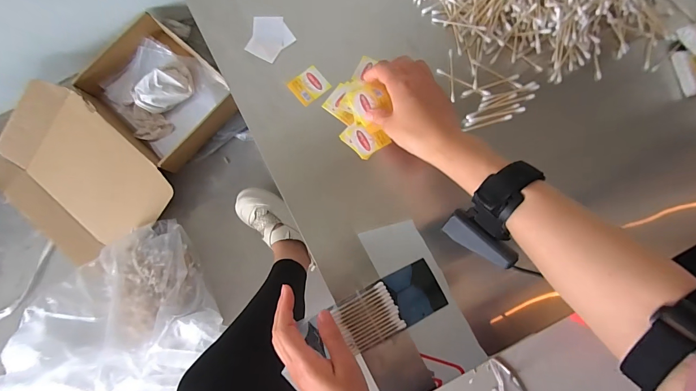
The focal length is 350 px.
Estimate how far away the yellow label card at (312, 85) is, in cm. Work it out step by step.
Endpoints: (295, 96), (323, 75)
Actual span ≈ 4.5 cm
Span in the image = √((323 − 295)² + (96 − 75)²) = 35 px
Depth = focal length × actual span / span in the image = 350 × 4.5 / 35 = 45.0 cm
